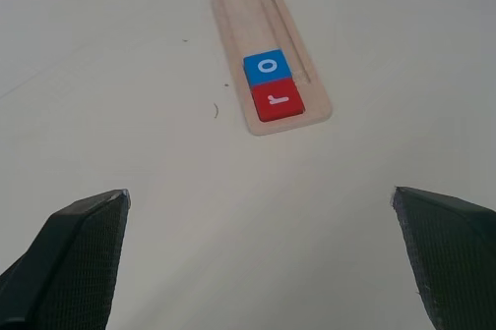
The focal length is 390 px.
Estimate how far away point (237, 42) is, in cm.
31.5
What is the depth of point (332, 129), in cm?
26.0
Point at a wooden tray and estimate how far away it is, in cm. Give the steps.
Pixel: (252, 14)
Opposite edges: (230, 67), (304, 45)
Apparent size = sqrt((304 - 230)^2 + (67 - 45)^2) = 77 px
Actual size: about 6.0 cm
Distance from the camera = focal length * actual size / apparent size = 390 * 6.0 / 77 = 30.4 cm
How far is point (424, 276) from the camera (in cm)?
8.9
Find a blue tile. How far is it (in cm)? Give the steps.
Pixel: (267, 66)
Opposite edges: (245, 73), (287, 62)
Apparent size = sqrt((287 - 245)^2 + (73 - 62)^2) = 43 px
Actual size: about 3.3 cm
Distance from the camera = focal length * actual size / apparent size = 390 * 3.3 / 43 = 29.9 cm
